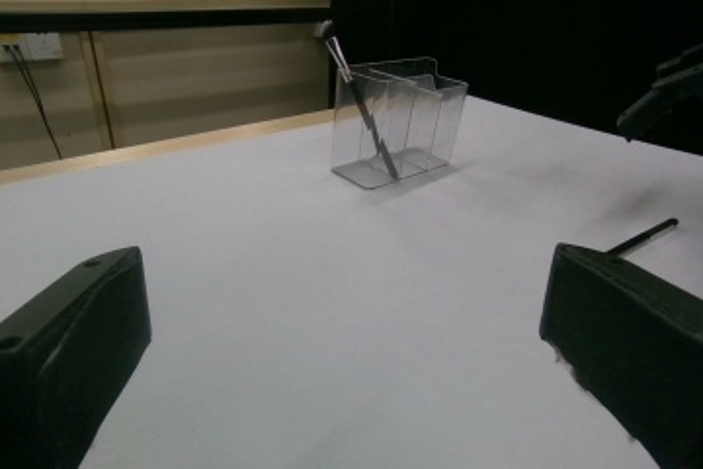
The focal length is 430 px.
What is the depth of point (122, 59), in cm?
134.9
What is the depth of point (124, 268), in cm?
8.1
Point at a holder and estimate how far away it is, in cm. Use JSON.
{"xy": [413, 98], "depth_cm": 37.4}
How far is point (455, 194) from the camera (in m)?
0.40
